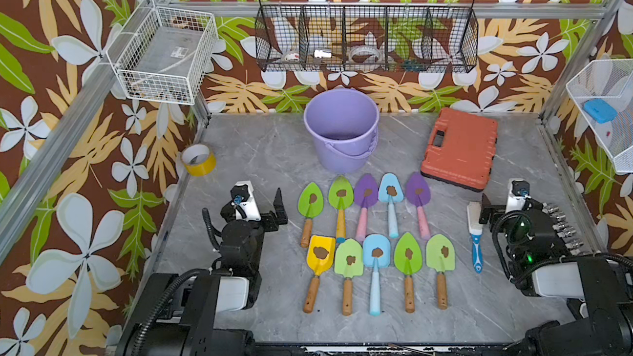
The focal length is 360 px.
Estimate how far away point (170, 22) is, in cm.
95.7
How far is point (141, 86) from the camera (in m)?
0.782
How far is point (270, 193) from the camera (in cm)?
104.0
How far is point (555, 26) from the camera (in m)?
1.001
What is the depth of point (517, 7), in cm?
94.7
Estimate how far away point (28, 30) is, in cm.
58.7
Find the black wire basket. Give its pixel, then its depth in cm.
(424, 32), 98.1 cm
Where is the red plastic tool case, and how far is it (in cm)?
(460, 149), 105.9 cm
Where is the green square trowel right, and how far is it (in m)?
(440, 255), 0.918 m
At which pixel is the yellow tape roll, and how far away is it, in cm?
(198, 160), 110.8 cm
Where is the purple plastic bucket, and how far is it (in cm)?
(346, 138), 94.0 cm
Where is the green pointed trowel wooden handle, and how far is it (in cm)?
(408, 255), 91.2 cm
